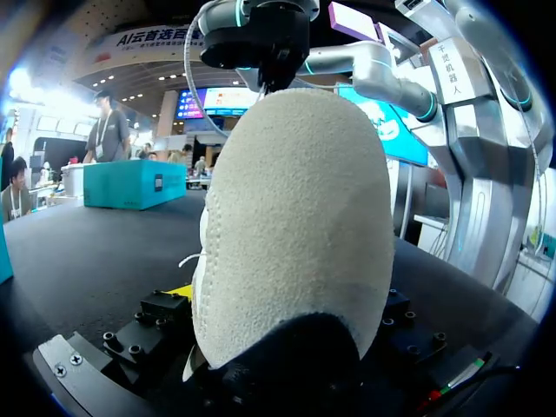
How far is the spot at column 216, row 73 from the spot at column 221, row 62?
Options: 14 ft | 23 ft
23 ft
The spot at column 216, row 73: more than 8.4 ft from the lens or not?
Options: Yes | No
Yes
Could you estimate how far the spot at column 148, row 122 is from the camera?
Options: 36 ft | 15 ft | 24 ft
15 ft
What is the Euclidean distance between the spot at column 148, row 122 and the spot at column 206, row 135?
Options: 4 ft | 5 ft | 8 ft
8 ft
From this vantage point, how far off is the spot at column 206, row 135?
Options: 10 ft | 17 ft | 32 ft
17 ft
